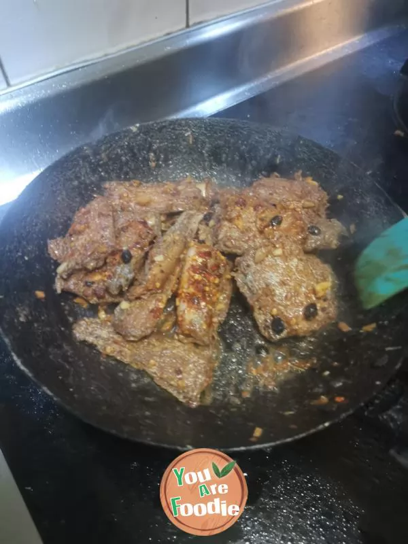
What's the depth of the browned fish fillet near (155, 358) in this frame?
50.7 centimetres
